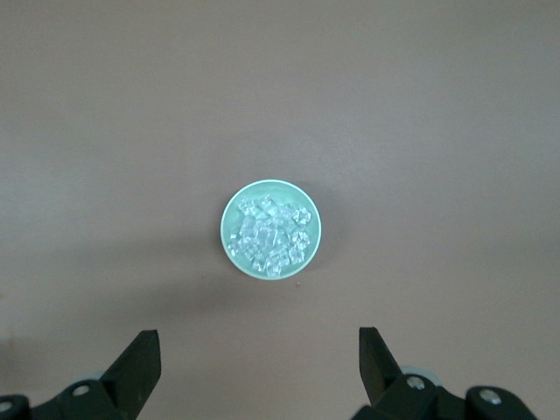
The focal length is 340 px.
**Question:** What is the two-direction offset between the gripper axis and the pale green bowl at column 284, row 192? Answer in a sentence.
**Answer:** You'd move 0.018 m right and 0.049 m up.

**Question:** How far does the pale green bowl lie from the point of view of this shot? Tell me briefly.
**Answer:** Around 0.473 m.

